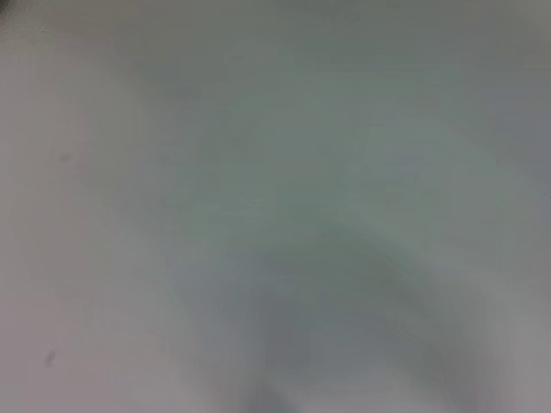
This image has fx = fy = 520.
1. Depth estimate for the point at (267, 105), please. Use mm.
208
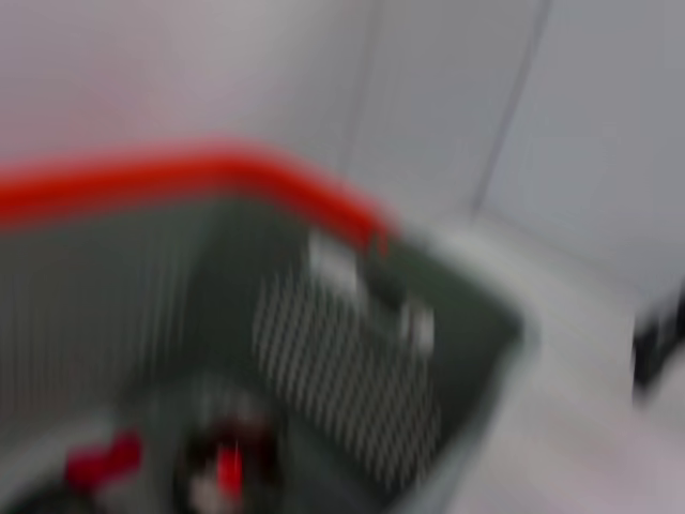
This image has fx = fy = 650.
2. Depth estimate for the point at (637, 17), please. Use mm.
759
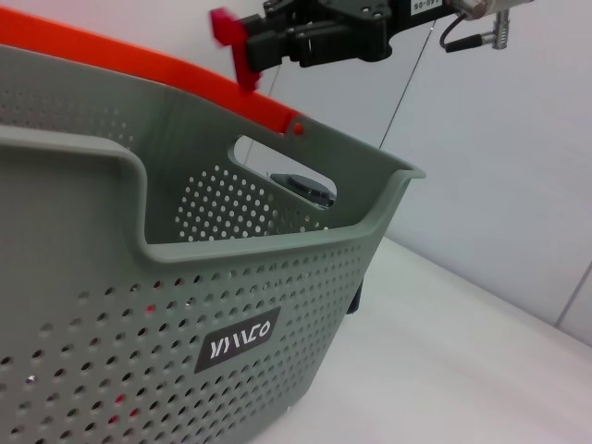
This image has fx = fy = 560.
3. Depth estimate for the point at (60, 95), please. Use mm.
413
